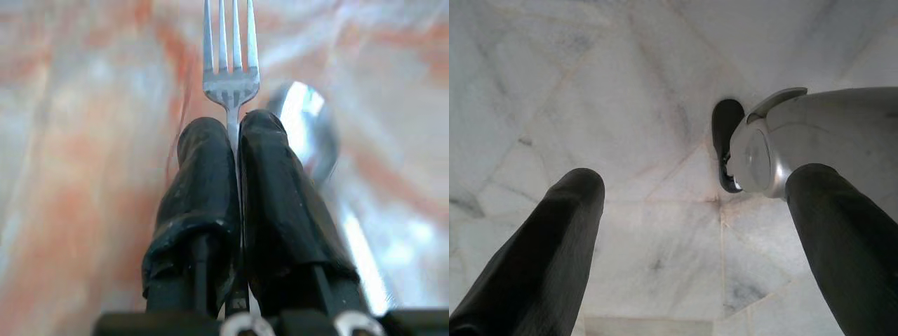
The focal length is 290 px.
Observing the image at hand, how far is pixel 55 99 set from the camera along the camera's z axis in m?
0.181

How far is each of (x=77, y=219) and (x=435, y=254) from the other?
0.499ft

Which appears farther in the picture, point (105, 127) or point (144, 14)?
point (144, 14)

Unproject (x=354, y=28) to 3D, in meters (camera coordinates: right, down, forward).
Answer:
(0.109, -0.114, 0.235)

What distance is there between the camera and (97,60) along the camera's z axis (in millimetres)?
209

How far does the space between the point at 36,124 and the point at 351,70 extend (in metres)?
0.205

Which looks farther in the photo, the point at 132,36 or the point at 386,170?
the point at 132,36

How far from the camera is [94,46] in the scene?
0.723ft

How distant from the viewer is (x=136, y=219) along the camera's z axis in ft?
0.421

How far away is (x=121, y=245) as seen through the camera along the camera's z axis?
0.121 metres

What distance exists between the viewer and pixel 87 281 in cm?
11.2

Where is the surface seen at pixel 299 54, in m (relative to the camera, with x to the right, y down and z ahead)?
(0.056, -0.083, 0.211)

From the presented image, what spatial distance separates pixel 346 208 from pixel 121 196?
104 millimetres

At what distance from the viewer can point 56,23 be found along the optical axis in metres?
0.243

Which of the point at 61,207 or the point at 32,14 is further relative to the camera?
the point at 32,14

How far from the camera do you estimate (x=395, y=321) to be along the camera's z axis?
0.057 meters

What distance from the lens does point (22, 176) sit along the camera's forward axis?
0.143m

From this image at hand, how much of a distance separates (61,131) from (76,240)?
0.241 ft

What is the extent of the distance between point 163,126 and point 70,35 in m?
0.140

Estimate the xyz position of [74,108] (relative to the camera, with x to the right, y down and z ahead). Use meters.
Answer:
(-0.094, -0.036, 0.177)

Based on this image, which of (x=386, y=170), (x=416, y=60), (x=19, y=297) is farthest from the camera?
(x=416, y=60)

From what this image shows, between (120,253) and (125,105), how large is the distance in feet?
0.312

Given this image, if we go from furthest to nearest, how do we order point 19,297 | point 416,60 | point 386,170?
point 416,60
point 386,170
point 19,297
